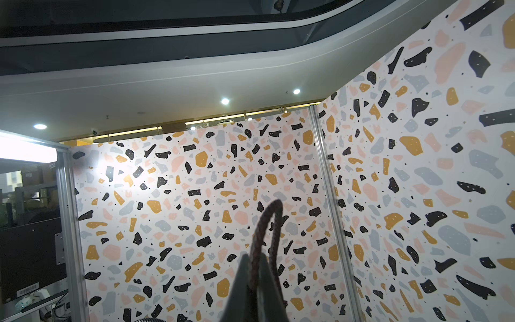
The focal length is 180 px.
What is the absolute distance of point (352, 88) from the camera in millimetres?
637

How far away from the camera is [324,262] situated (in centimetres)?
80.5

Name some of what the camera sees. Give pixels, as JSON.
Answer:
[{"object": "cable", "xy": [274, 214]}]

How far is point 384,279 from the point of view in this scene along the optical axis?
0.635 meters

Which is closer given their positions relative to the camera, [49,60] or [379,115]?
[379,115]

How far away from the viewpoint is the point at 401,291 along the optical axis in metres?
0.573

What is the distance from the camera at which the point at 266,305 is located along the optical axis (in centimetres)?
6.2

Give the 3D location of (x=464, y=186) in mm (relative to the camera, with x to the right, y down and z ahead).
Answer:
(457, 54, 392)

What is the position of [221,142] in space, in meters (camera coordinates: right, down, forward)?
(-0.148, -0.073, 0.819)

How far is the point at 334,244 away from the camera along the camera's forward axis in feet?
2.691

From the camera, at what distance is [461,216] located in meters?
0.405

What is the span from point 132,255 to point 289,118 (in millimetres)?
848

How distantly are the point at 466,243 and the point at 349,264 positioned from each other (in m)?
0.470

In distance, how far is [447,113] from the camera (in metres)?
0.402

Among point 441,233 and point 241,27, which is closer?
point 441,233

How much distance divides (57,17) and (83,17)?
0.655 feet

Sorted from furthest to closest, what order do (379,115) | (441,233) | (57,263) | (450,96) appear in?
1. (57,263)
2. (379,115)
3. (441,233)
4. (450,96)

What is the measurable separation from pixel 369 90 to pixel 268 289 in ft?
2.214
